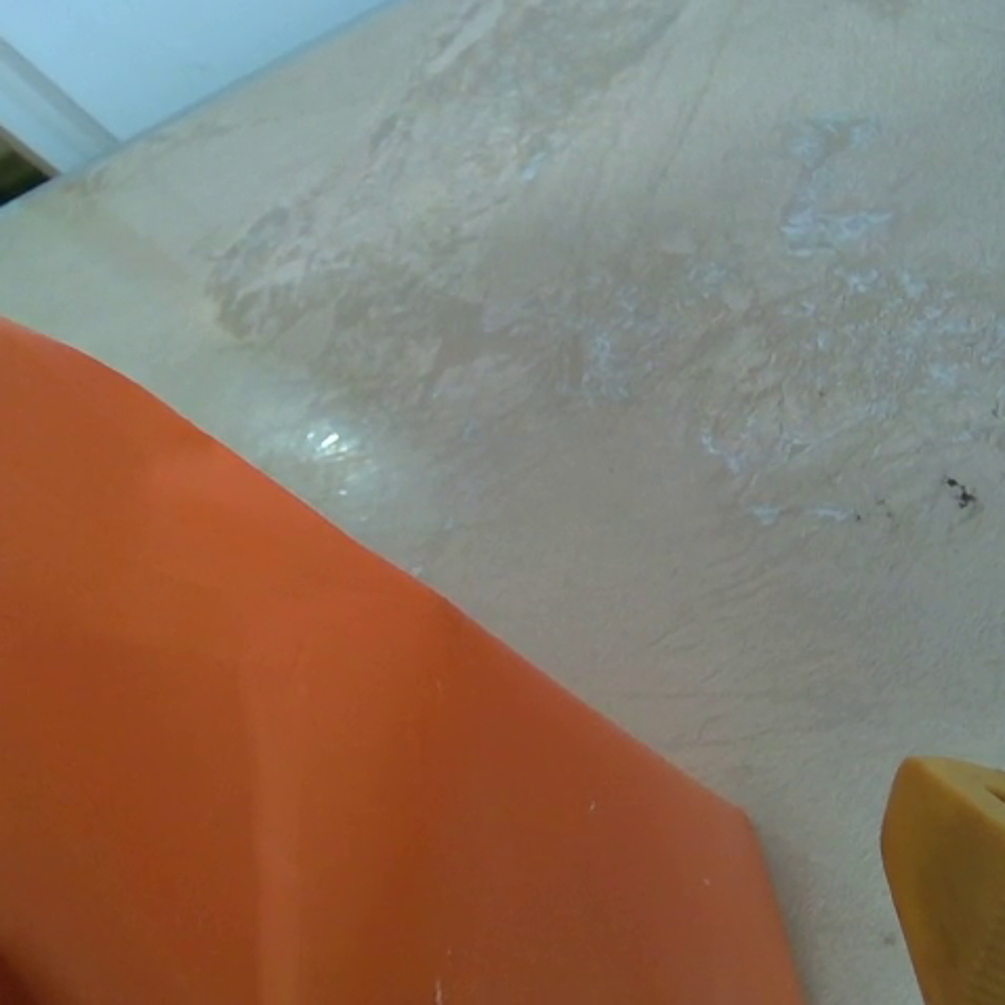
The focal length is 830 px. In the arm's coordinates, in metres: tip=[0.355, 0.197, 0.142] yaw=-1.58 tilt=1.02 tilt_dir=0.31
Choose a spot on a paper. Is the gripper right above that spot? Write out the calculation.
Paper: pixel (156, 713)
Spot straight below the gripper: (730, 853)
Offset right in the picture ≈ -0.010 m
Offset up in the picture ≈ 0.002 m
Picture right, in the arm's axes = (cos(yaw), sin(yaw)) = (cos(-1.58), sin(-1.58)) = (-0.009, -1.000)
Picture up, in the arm's axes = (-sin(yaw), cos(yaw)) = (1.000, -0.009)
Move = offset right * picture right + offset up * picture up = -0.010 * (-0.009, -1.000) + 0.002 * (1.000, -0.009) = (0.002, 0.010) m
Goal = tip + move = (0.355, 0.197) + (0.002, 0.010) = (0.357, 0.207) m
Length of the move = sqrt(0.002^2 + 0.010^2) = 0.010 m
Lined up (within 0.02 m)? 0.010 < 0.02, so yes
